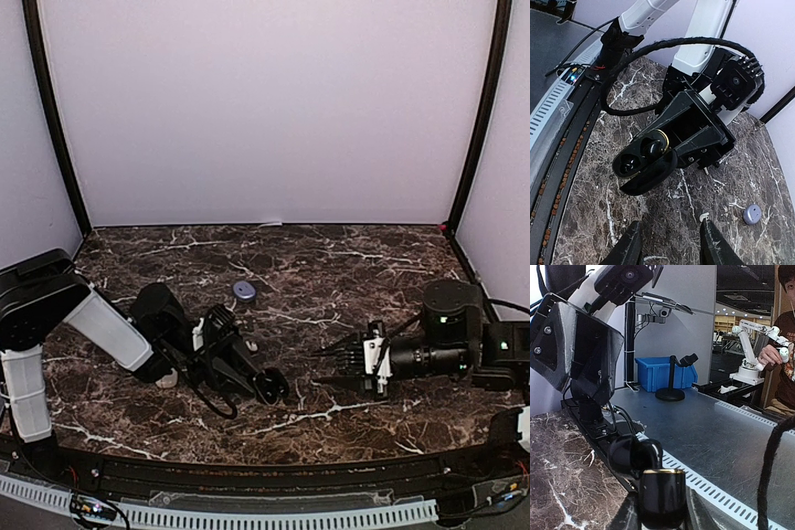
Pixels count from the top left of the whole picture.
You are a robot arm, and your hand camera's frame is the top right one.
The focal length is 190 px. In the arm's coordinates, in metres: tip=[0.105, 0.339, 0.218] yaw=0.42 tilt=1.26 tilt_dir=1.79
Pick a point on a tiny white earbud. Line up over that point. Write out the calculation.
Tiny white earbud: pixel (703, 216)
Going straight down, the gripper lands at: (597, 252)
Offset right in the image ≈ 0.197 m
Offset up in the image ≈ 0.095 m
Image right, in the arm's axes = (cos(yaw), sin(yaw)) = (cos(0.42), sin(0.42)) = (0.913, 0.408)
Image up, in the arm's axes = (-sin(yaw), cos(yaw)) = (-0.408, 0.913)
Move = offset right · image right + offset up · image up = 0.197 · (0.913, 0.408) + 0.095 · (-0.408, 0.913) = (0.141, 0.167) m
Goal = tip + move = (0.105, 0.339) + (0.141, 0.167) = (0.246, 0.506) m
Length of the move = √(0.141² + 0.167²) = 0.219 m
Lined up before moving (within 0.02 m)? 0.219 ≥ 0.02, so no
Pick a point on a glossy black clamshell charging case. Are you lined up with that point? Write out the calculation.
Glossy black clamshell charging case: pixel (644, 161)
Going straight down, the gripper lands at: (597, 252)
Offset right in the image ≈ -0.008 m, after correcting for the viewing angle (in raw pixels, the point is right of the landing spot)
Offset up in the image ≈ 0.057 m
Image right, in the arm's axes = (cos(yaw), sin(yaw)) = (cos(0.42), sin(0.42)) = (0.913, 0.408)
Image up, in the arm's axes = (-sin(yaw), cos(yaw)) = (-0.408, 0.913)
Move = offset right · image right + offset up · image up = -0.008 · (0.913, 0.408) + 0.057 · (-0.408, 0.913) = (-0.031, 0.049) m
Goal = tip + move = (0.105, 0.339) + (-0.031, 0.049) = (0.074, 0.388) m
Length of the move = √((-0.031)² + 0.049²) = 0.058 m
Lined up (within 0.02 m)? 0.058 ≥ 0.02, so no
